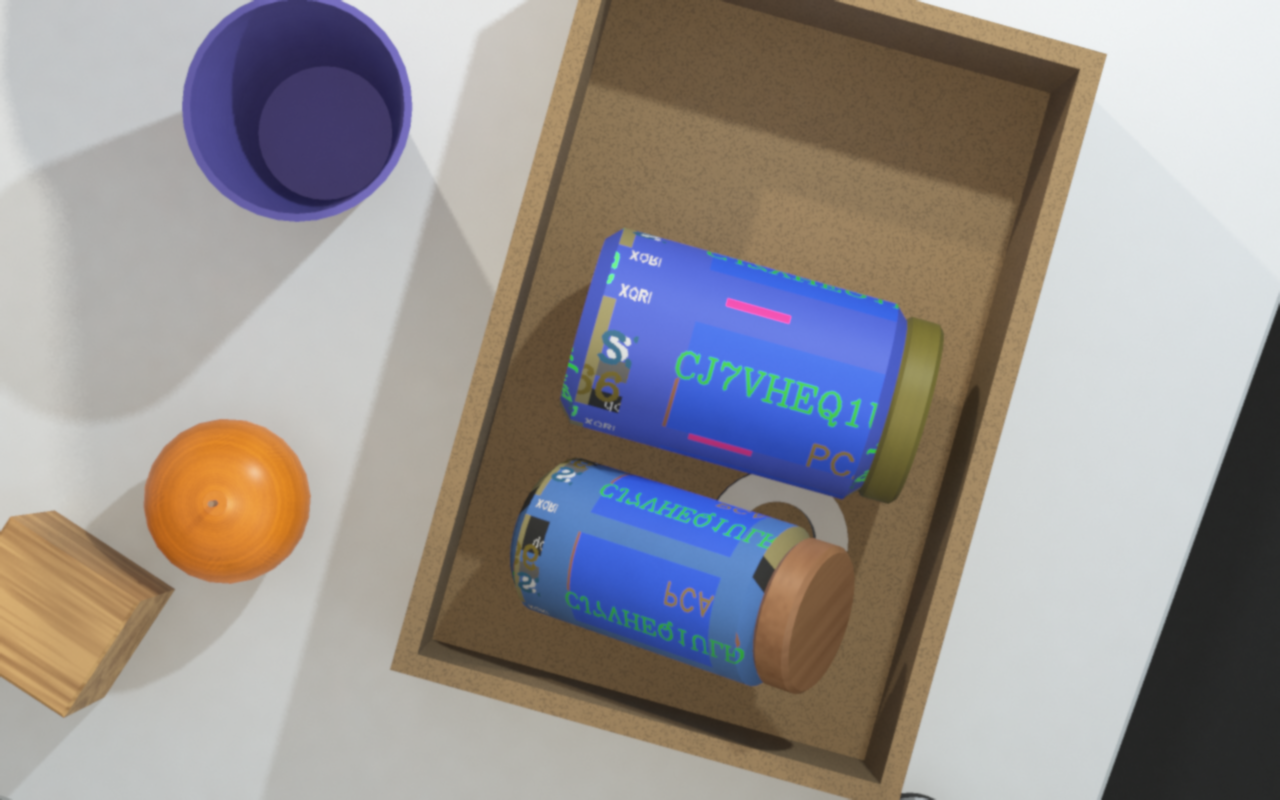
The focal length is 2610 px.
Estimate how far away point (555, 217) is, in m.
1.065
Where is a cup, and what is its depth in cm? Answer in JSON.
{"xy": [297, 107], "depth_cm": 106.5}
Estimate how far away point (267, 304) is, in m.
1.068
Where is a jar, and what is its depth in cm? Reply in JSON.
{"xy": [751, 368], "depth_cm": 98.5}
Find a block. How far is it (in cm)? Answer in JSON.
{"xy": [69, 610], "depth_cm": 98.8}
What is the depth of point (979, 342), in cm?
106.5
